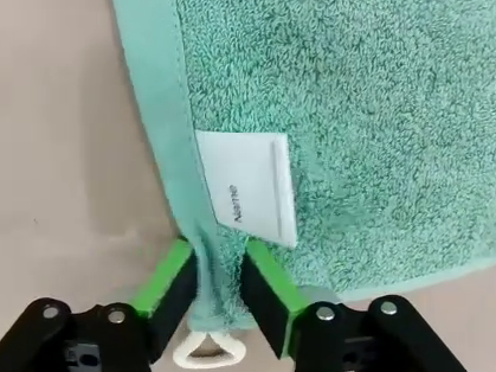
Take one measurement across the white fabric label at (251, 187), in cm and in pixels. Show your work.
Actual size ≈ 2.6 cm
Opposite edges: (209, 193), (291, 183)
Size in pixels = √((291 − 209)² + (193 − 183)²) = 83 px
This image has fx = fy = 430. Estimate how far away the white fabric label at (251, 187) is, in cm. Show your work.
Distance = focal length × actual size ÷ size in pixels = 430 × 2.6 ÷ 83 = 13.5 cm
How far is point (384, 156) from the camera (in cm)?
13.5
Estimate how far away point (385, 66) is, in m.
0.125
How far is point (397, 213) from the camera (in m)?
0.144
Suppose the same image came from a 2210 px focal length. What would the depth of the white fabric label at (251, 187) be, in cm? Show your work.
Distance = focal length × actual size ÷ size in pixels = 2210 × 2.6 ÷ 83 = 69.2 cm
